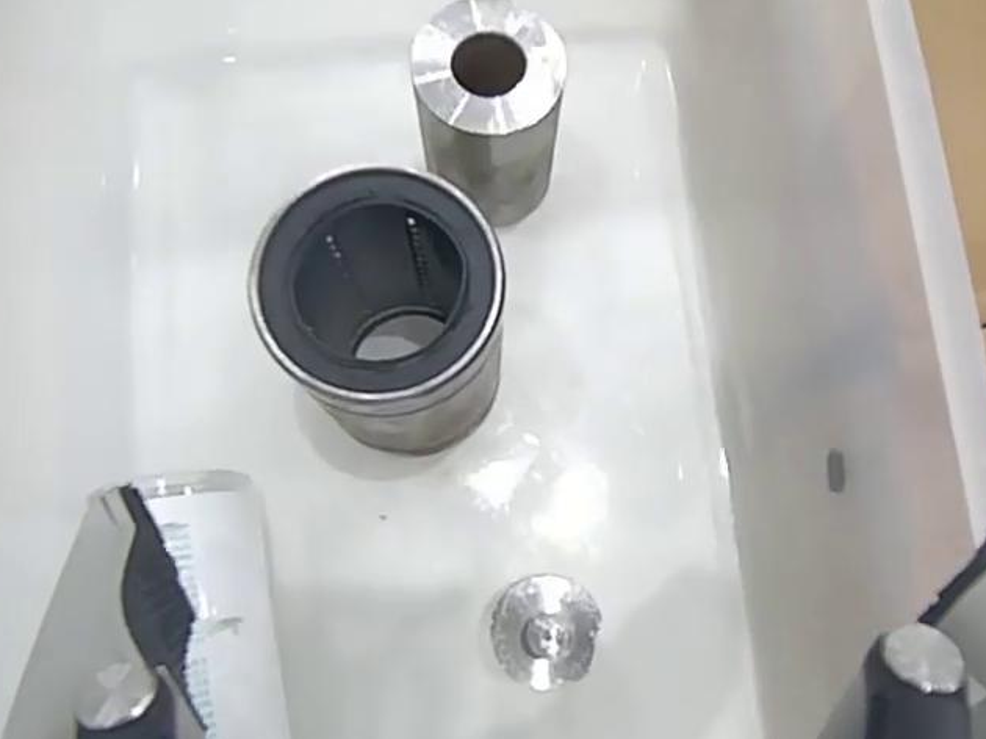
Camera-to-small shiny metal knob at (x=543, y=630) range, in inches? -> 8 inches
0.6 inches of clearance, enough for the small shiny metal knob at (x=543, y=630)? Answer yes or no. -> no
